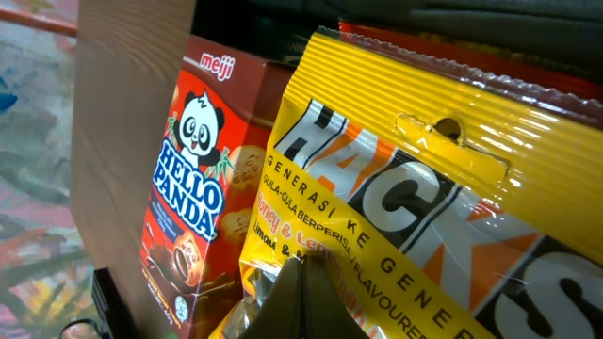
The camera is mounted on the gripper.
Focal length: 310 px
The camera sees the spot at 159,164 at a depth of 156 mm.
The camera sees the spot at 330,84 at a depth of 101 mm.
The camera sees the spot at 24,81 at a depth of 870 mm.
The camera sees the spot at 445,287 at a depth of 72 mm.
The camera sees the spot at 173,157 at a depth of 146 mm.
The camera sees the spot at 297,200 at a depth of 99 mm.
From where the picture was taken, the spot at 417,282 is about 75 mm away.
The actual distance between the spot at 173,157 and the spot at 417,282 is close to 119 mm.
